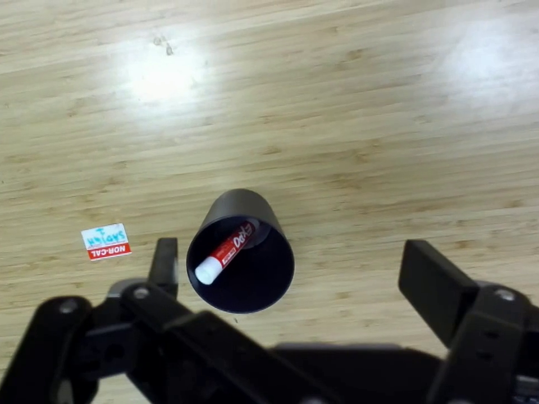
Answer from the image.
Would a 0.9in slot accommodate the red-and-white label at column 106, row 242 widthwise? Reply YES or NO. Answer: NO
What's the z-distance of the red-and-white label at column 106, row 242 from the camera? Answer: 470mm
